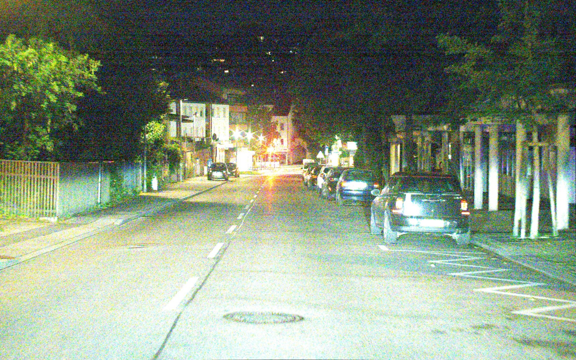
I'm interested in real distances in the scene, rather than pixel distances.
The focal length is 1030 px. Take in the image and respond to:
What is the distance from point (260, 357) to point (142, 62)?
3034 cm

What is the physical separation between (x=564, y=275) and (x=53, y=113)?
18.6 m

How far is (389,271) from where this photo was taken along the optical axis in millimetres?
15083

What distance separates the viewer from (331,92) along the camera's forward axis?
56919 mm

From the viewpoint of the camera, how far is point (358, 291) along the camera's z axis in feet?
40.9

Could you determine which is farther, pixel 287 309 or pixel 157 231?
pixel 157 231

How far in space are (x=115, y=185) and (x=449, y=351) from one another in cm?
2685

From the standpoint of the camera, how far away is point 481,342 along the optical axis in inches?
354

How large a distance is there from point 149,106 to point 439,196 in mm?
19327

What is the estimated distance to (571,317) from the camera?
1076 centimetres

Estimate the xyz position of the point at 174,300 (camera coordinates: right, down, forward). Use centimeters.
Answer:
(-124, 136, 1134)

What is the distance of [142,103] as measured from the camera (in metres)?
37.8

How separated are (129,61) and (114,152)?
10.5 feet

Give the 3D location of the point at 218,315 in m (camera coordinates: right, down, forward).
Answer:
(-0.67, 1.39, 10.33)

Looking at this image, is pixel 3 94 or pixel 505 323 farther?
pixel 3 94

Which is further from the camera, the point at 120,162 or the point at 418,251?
the point at 120,162

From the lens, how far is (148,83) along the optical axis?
38237 mm

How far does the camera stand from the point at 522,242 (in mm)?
20025

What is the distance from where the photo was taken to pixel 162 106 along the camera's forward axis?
38922mm

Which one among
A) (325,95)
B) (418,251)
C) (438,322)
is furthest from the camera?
(325,95)

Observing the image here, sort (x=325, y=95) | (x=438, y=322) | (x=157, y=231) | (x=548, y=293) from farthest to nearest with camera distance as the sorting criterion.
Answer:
(x=325, y=95) > (x=157, y=231) > (x=548, y=293) > (x=438, y=322)

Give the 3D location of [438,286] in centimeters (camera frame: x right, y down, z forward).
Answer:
(197, 142, 1335)

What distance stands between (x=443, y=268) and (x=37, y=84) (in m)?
13.7
